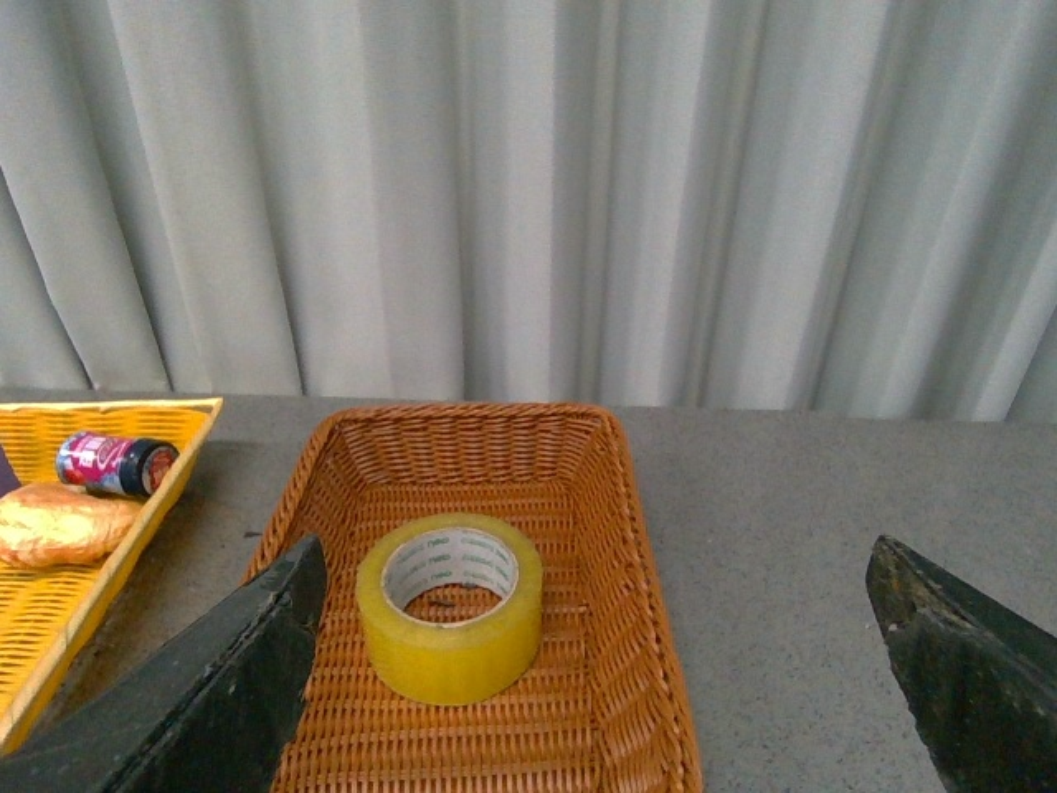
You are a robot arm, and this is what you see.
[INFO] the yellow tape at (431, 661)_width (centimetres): 10
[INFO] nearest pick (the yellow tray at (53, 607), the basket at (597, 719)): basket
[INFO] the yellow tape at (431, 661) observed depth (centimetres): 35
